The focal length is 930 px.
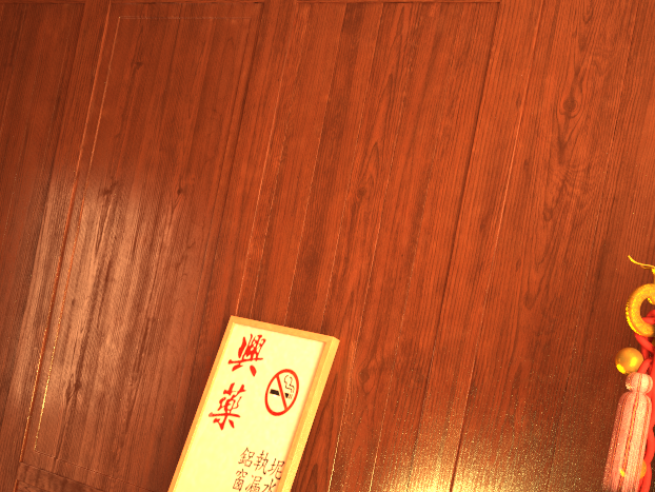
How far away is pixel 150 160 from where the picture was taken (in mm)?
3210

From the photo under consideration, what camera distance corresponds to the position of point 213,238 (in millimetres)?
3015

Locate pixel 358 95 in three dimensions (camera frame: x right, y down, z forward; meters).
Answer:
(0.09, -0.45, 2.82)

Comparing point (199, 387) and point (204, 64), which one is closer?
point (199, 387)

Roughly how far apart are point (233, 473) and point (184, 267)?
735mm

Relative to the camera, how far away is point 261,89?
9.83ft

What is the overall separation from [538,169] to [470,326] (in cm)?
46

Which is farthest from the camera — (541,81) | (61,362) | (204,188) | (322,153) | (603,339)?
(61,362)

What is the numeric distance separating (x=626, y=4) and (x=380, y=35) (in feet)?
2.36

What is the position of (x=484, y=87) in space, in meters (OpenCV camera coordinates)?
(0.44, -0.44, 2.60)

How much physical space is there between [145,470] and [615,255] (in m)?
1.64

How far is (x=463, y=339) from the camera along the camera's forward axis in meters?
2.51

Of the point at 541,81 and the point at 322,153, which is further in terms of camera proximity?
the point at 322,153

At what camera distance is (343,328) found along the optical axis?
272cm

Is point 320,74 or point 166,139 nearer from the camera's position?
point 320,74

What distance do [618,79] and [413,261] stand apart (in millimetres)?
730

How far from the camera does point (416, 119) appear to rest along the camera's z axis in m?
2.71

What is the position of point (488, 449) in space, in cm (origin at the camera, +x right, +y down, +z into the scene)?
(43, 54, 243)

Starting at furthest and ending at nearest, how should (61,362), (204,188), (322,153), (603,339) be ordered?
1. (61,362)
2. (204,188)
3. (322,153)
4. (603,339)

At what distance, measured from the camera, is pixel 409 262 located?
264cm

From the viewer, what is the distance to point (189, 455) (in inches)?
109

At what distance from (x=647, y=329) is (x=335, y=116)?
1376mm

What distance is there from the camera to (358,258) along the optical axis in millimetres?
2728
